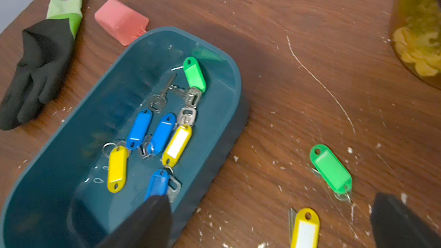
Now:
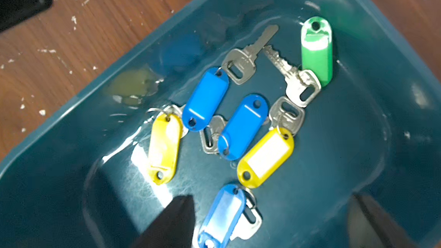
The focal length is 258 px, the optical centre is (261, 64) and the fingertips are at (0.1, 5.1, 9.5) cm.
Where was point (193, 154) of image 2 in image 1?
[135, 163]
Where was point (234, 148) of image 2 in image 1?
[158, 147]
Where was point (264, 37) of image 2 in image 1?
[168, 82]
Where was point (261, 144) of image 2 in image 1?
[173, 139]
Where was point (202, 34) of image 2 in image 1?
[128, 90]
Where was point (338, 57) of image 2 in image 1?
[208, 74]
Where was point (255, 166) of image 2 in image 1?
[171, 153]
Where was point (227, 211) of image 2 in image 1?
[158, 187]
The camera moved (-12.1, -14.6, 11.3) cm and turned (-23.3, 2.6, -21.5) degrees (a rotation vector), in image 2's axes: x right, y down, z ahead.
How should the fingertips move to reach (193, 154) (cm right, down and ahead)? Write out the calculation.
Same point in image 1: (135, 163)
Lens distortion: small
Corrected for the turn = (135, 163) rotated by (23.3, -2.6, 21.5) degrees = (117, 3)
Disparity in y = 3 - 154 = -151 px
Pixels from centre = 3 - 64 = -61 px
Depth = (focal length × move down - pixels from centre × move ahead) / disparity = (258 × (-14.6) - (-61) × 11.3) / (-151) = (-3766.8 - (-689.3)) / (-151) = -3077.5 / (-151) = 20.4 cm
Right of the camera ≈ -5.3 cm
Down from the camera ≈ 6.7 cm
From the fingertips = (right, down, depth) - fingertips = (-5.3, 6.7, 20.4) - (0.1, 5.1, 9.5) = (-5.4, 1.6, 10.9) cm
Between the fingers? no
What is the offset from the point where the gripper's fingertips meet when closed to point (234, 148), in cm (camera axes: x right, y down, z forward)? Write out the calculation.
Same point in image 1: (158, 147)
Lens distortion: small
Corrected for the turn = (158, 147) rotated by (23.3, -2.6, 21.5) degrees = (142, -3)
Disparity in y = -3 - 148 = -151 px
Pixels from centre = -3 - 64 = -67 px
Depth = (focal length × move down - pixels from centre × move ahead) / disparity = (258 × (-14.6) - (-67) × 11.3) / (-151) = (-3766.8 - (-757.1)) / (-151) = -3009.7 / (-151) = 19.9 cm
Right of the camera ≈ -2.1 cm
Down from the camera ≈ 6.1 cm
From the fingertips = (right, down, depth) - fingertips = (-2.1, 6.1, 19.9) - (0.1, 5.1, 9.5) = (-2.2, 1.0, 10.4) cm
Between the fingers? no
